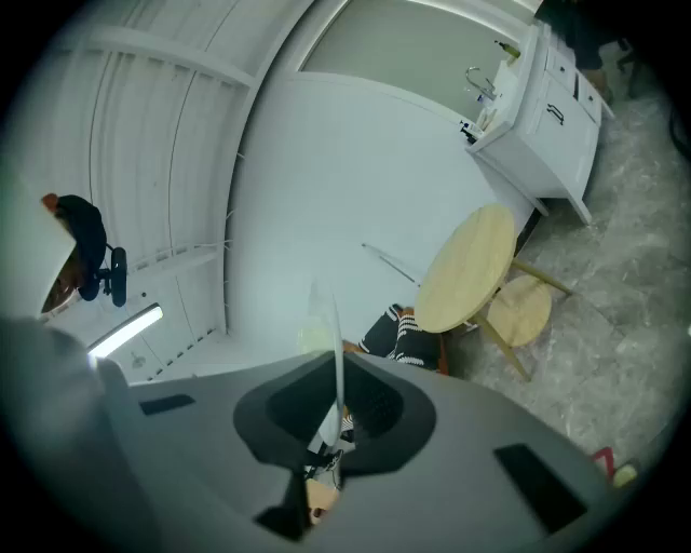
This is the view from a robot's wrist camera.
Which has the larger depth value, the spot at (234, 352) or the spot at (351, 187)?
I think the spot at (234, 352).
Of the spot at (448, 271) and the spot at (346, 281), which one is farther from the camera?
That's the spot at (346, 281).
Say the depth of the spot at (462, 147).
Its depth is about 0.813 metres.
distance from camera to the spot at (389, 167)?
The depth is 1.033 metres.
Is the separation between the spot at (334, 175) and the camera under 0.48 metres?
Nope
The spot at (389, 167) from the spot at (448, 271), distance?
Straight line: 0.865 metres.
